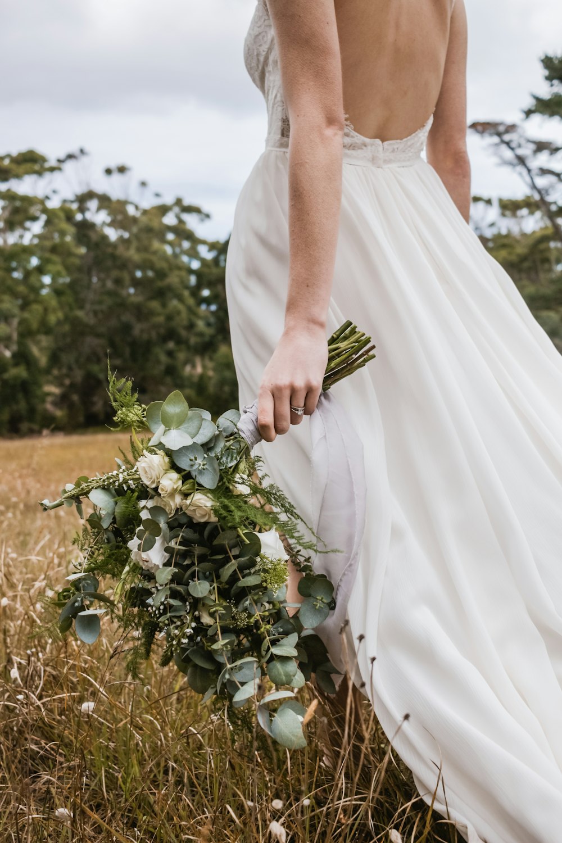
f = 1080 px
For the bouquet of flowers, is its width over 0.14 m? yep
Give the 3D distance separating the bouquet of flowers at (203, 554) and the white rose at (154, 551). roughly 0.06 m
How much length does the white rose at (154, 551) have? roughly 0.08 m
